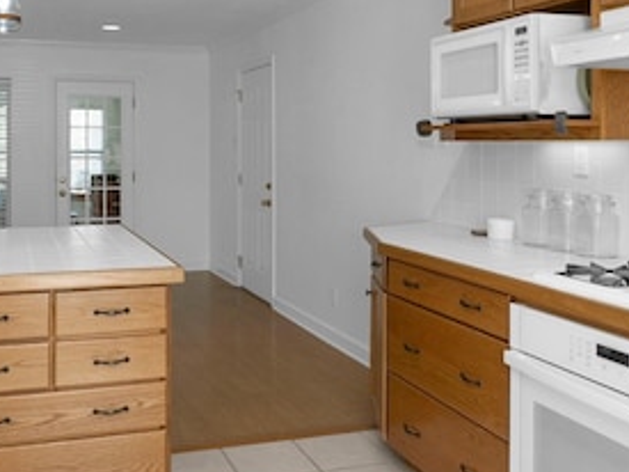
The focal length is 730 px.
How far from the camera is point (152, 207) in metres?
7.50

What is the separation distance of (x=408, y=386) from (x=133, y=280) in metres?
1.24

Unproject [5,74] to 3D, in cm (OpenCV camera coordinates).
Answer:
(-300, -156, 670)

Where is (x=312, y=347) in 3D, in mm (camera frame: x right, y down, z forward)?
(-37, 714, 4981)

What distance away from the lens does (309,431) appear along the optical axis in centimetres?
358

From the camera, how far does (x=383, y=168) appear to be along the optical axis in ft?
14.1

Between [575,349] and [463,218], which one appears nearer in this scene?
[575,349]

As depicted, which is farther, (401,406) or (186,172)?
(186,172)

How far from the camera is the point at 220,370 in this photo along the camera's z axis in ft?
14.7

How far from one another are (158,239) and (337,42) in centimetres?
354

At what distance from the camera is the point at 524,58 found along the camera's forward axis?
263 centimetres

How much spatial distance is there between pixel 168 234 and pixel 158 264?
207 inches

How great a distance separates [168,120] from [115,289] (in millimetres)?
5347

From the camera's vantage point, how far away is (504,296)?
8.06ft

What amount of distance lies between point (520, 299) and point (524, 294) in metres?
0.03

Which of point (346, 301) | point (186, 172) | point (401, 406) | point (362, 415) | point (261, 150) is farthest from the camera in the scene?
point (186, 172)

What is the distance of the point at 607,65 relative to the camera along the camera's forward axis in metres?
2.37

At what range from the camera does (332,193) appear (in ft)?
16.3

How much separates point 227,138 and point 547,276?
5.14 meters

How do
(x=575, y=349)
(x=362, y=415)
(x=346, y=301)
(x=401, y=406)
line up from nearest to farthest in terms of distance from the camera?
(x=575, y=349) < (x=401, y=406) < (x=362, y=415) < (x=346, y=301)

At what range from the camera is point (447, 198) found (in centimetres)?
377

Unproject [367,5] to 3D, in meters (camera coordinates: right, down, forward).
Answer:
(0.31, -1.41, 4.43)

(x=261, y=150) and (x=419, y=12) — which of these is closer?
(x=419, y=12)
